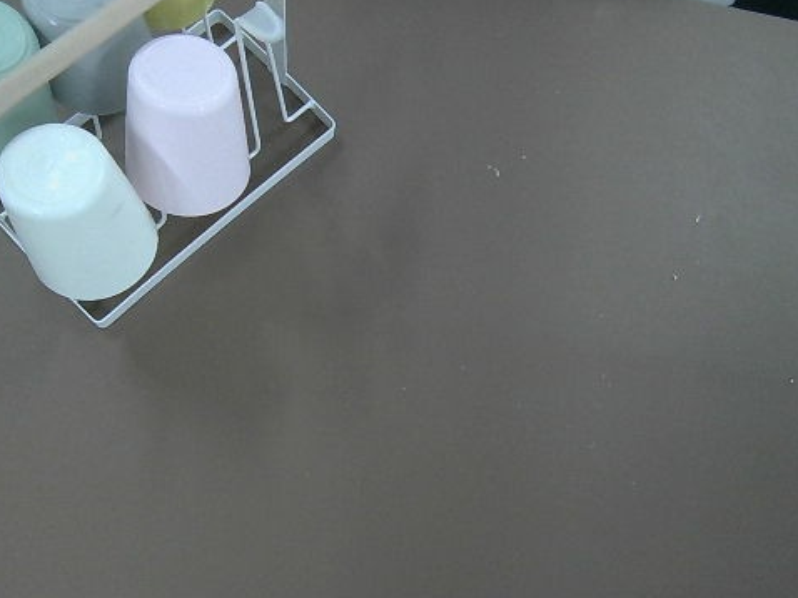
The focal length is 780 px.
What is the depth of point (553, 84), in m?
0.631
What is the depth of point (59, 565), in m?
0.502
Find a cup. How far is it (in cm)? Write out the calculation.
Position in the image: (84, 229)
Edges: (33, 129), (118, 292)
Apparent span = √((118 - 33)² + (292 - 129)²) = 184 px
Actual span ≈ 10.3 cm
Depth = focal length · actual span / apparent span = 780 · 10.3 / 184 = 43.7 cm
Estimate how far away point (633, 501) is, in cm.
55.7
